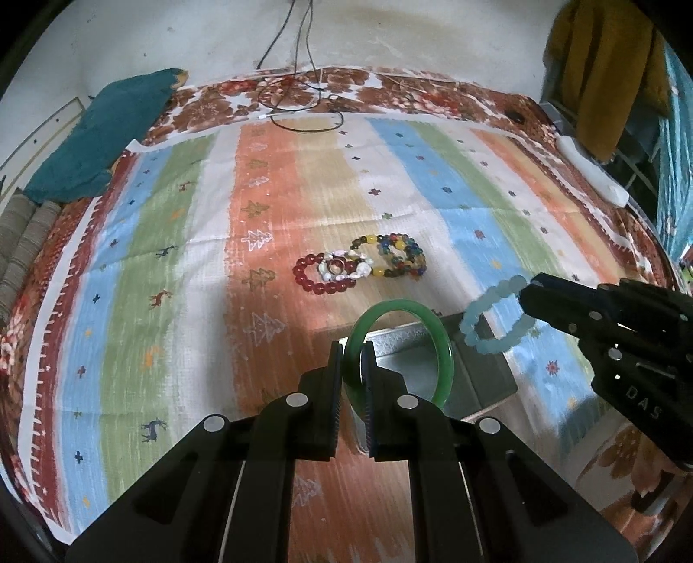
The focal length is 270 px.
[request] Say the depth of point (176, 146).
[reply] 48.4 centimeters
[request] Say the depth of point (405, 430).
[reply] 6.9 centimeters
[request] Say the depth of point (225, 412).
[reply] 20.9 centimeters
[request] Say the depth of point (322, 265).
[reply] 32.0 centimeters
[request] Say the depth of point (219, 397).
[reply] 21.5 centimeters
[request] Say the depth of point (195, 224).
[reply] 34.2 centimeters
